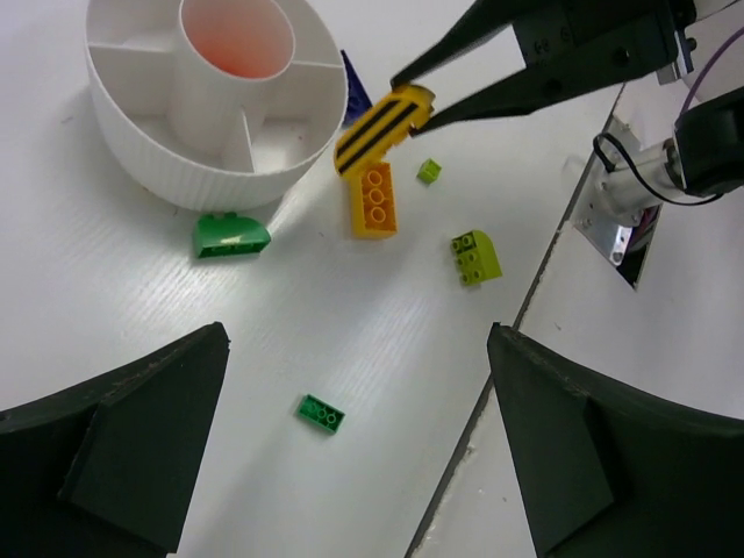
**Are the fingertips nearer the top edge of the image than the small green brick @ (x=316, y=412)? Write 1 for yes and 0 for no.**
1.

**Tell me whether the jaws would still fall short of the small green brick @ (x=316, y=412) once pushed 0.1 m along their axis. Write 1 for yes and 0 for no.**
0

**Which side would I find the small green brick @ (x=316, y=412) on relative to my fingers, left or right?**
That's left.

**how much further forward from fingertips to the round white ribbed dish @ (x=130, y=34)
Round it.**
Still 0.21 m.

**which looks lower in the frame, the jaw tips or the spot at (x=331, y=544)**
In the frame, the spot at (x=331, y=544) appears lower than the jaw tips.

